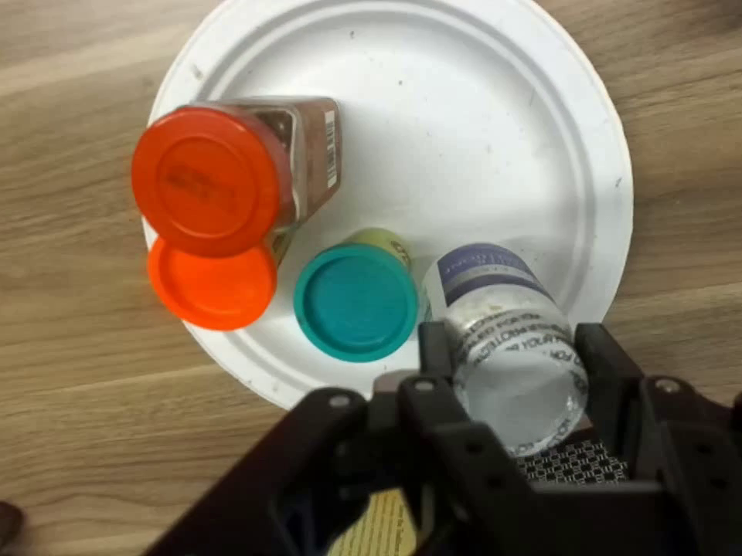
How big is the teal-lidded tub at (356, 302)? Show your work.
True span ≈ 4.9 cm
Edge pixels: (314, 259), (400, 345)
Span in pixels = sqrt((400 - 314)^2 + (345 - 259)^2) = 122 px
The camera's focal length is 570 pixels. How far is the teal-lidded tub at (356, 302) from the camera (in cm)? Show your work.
Distance from the camera = focal length * true span / span in pixels = 570 * 4.9 / 122 = 22.9 cm
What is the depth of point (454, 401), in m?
0.12
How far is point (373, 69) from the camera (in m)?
0.25
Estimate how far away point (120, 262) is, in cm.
29.0
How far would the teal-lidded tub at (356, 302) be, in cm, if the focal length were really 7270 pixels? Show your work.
Distance from the camera = focal length * true span / span in pixels = 7270 * 4.9 / 122 = 292.0 cm
